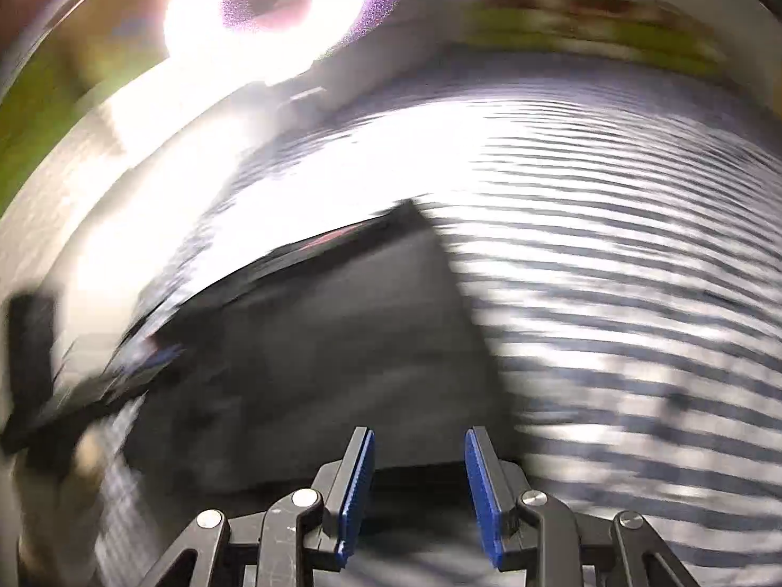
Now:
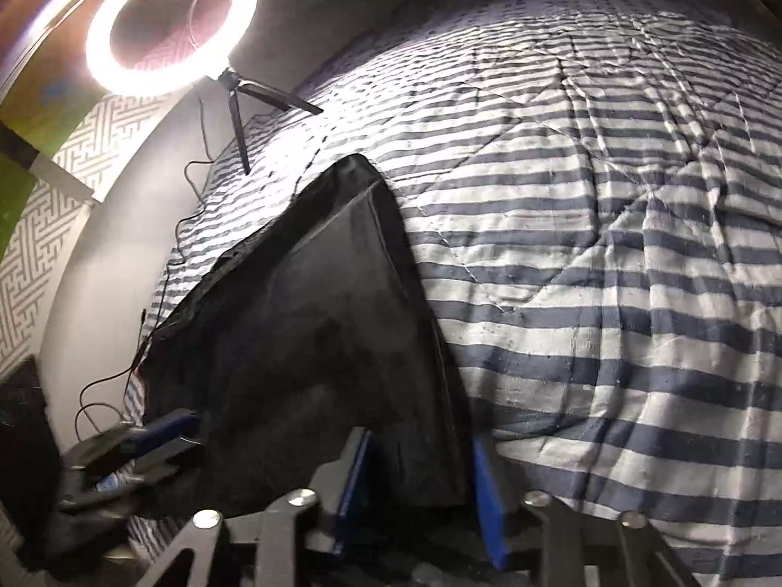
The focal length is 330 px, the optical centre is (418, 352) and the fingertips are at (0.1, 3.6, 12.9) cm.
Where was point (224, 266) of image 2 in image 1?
[276, 258]
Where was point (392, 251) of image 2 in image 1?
[442, 285]
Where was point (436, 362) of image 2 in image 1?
[478, 370]
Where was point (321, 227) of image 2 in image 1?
[378, 252]
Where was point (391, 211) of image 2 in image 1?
[440, 254]
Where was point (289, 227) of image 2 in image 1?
[348, 245]
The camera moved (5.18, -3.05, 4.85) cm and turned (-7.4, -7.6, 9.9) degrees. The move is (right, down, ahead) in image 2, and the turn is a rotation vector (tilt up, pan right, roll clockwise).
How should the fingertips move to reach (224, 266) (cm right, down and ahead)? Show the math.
In image 1: (276, 258)
Lens distortion: too large to triangulate
Depth ≈ 24.3 cm
Right of the camera ≈ -16.9 cm
Down from the camera ≈ -7.5 cm
From the fingertips = (right, down, depth) − fingertips = (-16.9, -7.5, 24.3) − (0.1, 3.6, 12.9) = (-17.0, -11.1, 11.4) cm
Would closing now pinch that exact spot? no
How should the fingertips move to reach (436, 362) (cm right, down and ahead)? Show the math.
In image 1: (478, 370)
Lens distortion: small
With the camera's turn undone = (478, 370) rotated by (7.4, 7.6, -9.9) degrees = (523, 312)
Parallax in x = 523 − 436 = 87 px
Pixels from centre = 523 − 418 = 105 px
Depth = (focal length × move right − pixels from centre × move ahead) / parallax = (330 × 5.18 − 105 × 4.85) / 87 = (1709.4 − 509.25) / 87 = 1200.15 / 87 = 13.8 cm
Right of the camera = (x − centre x) × depth / focal length = (436 − 418) × 13.8 / 330 = 0.8 cm
Down from the camera = (y − centre y) × depth / focal length = (362 − 352) × 13.8 / 330 = 0.4 cm
From the fingertips = (right, down, depth) − fingertips = (0.8, 0.4, 13.8) − (0.1, 3.6, 12.9) = (0.7, -3.2, 0.9) cm
Would closing now pinch that exact spot? no
